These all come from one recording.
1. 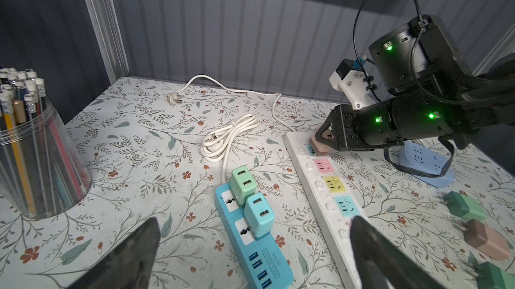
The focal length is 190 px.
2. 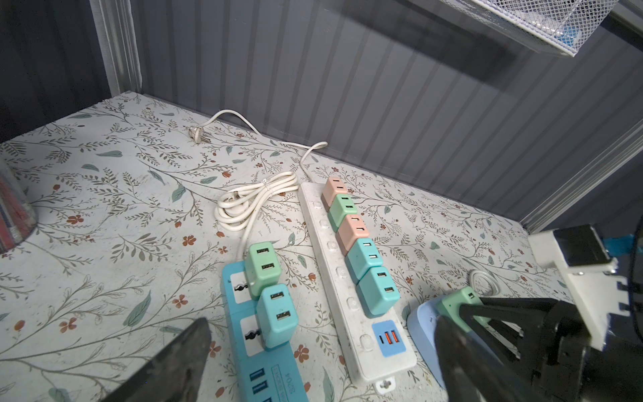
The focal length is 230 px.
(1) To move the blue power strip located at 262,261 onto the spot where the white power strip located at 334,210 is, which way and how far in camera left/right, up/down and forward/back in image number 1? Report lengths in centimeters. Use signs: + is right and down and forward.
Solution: [12.3, -3.1, 7.0]
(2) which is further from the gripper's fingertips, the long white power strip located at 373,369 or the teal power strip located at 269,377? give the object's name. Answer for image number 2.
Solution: long white power strip
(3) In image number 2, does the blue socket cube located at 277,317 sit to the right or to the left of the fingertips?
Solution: left
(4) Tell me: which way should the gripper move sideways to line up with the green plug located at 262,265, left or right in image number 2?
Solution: left
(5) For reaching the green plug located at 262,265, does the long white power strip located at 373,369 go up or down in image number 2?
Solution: up
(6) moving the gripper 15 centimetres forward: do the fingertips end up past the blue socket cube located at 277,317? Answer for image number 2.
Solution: Yes
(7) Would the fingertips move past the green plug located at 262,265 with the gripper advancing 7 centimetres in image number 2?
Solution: No
